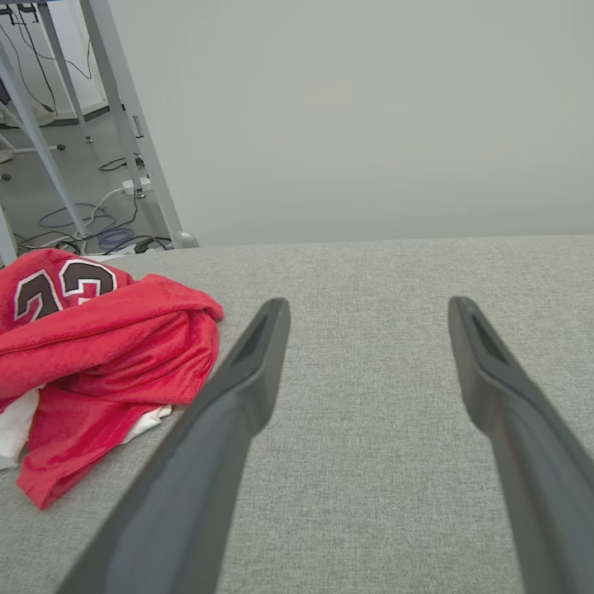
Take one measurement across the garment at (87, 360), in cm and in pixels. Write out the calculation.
Actual size ≈ 13.2 cm
Edges: (15, 262), (134, 424)
Apparent size = √((134 − 15)² + (424 − 262)²) = 201 px
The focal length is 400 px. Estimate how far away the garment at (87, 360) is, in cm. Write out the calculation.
Depth = focal length × actual size / apparent size = 400 × 13.2 / 201 = 26.3 cm
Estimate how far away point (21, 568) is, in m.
0.204
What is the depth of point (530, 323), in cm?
32.3
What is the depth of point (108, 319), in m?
0.268
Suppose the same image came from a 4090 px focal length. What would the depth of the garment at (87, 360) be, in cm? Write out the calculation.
Depth = focal length × actual size / apparent size = 4090 × 13.2 / 201 = 268.6 cm
